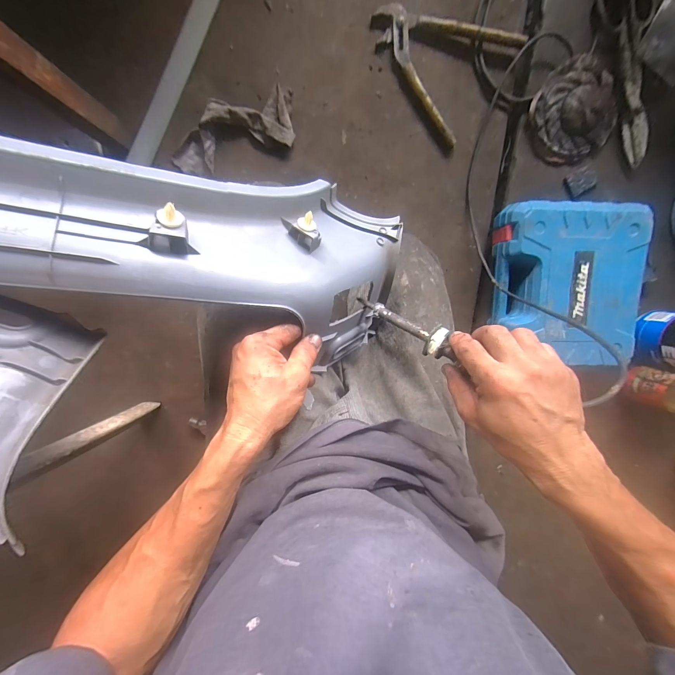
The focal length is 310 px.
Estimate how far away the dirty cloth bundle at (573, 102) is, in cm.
54.8
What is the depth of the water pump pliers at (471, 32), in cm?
53.8
